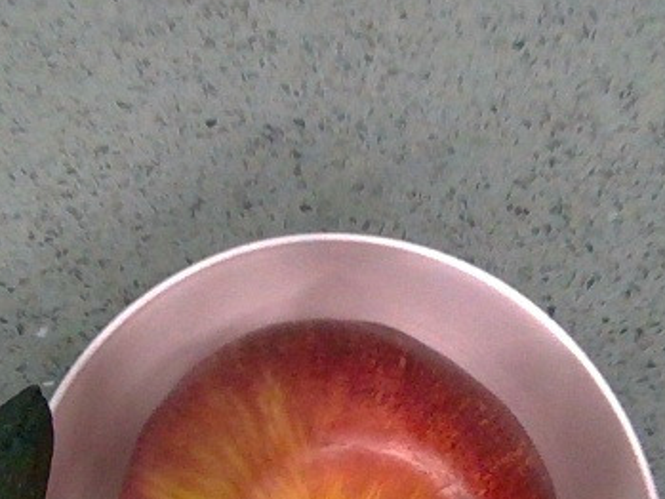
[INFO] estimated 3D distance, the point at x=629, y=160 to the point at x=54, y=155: 16.0 centimeters
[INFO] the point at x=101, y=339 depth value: 13.9 centimeters
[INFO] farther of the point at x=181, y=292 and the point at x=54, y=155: The point at x=54, y=155
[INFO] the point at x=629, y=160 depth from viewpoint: 22.1 centimeters
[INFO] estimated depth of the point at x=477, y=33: 23.2 centimeters
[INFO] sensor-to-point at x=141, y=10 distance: 22.2 centimeters
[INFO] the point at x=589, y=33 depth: 23.5 centimeters
